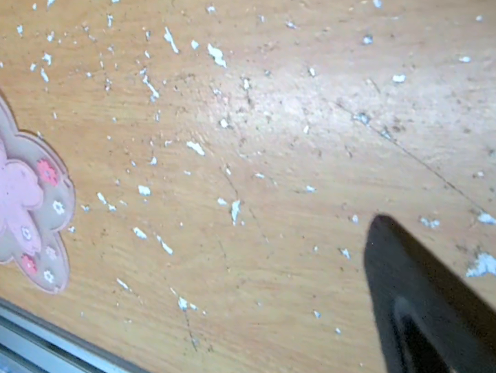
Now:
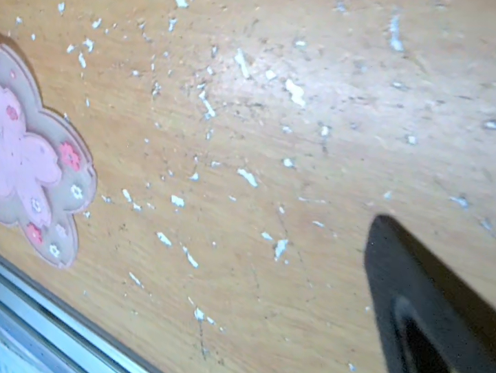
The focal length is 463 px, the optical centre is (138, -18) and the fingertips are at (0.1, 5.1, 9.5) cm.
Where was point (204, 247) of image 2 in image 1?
[174, 231]
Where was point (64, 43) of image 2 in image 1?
[27, 63]
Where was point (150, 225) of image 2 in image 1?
[125, 223]
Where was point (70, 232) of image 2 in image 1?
[59, 251]
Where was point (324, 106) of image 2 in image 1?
[241, 61]
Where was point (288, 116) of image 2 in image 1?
[215, 79]
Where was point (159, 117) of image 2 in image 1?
[115, 111]
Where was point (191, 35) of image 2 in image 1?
[126, 25]
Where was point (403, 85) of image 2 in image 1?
[295, 24]
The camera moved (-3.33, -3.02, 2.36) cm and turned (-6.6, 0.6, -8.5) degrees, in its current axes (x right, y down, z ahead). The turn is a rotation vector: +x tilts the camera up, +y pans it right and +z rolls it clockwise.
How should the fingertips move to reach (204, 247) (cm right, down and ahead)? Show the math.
Same point in image 1: (174, 231)
Lens distortion: small
Corrected for the turn = (174, 231) rotated by (6.6, -0.6, 8.5) degrees = (136, 168)
Parallax in y = 168 - 247 = -79 px
Pixels from centre = 168 - (-18) = 186 px
Depth = (focal length * move down - pixels from centre * move ahead) / parallax = (463 * (-3.02) - 186 * 2.36) / (-79) = (-1398.26 - 438.96) / (-79) = -1837.22 / (-79) = 23.3 cm
Right of the camera ~ 3.3 cm
Down from the camera ~ 12.4 cm
From the fingertips = (right, down, depth) - fingertips = (3.3, 12.4, 23.3) - (0.1, 5.1, 9.5) = (3.2, 7.3, 13.8) cm
Would closing now pinch that exact spot? no
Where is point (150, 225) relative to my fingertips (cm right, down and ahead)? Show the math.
Same point in image 1: (125, 223)
Lens distortion: small
Corrected for the turn = (125, 223) rotated by (6.6, -0.6, 8.5) degrees = (91, 155)
Parallax in y = 155 - 225 = -70 px
Pixels from centre = 155 - (-18) = 173 px
Depth = (focal length * move down - pixels from centre * move ahead) / parallax = (463 * (-3.02) - 173 * 2.36) / (-70) = (-1398.26 - 408.28) / (-70) = -1806.54 / (-70) = 25.8 cm
Right of the camera ~ 0.6 cm
Down from the camera ~ 12.7 cm
From the fingertips = (right, down, depth) - fingertips = (0.6, 12.7, 25.8) - (0.1, 5.1, 9.5) = (0.5, 7.6, 16.3) cm
Would closing now pinch that exact spot? no
